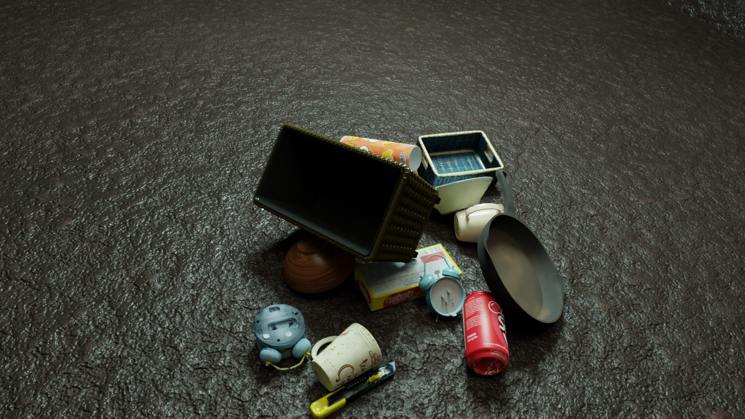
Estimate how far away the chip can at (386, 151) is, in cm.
132.9
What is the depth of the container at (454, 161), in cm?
135.3
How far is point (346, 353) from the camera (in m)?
0.869
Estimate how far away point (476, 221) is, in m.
1.129
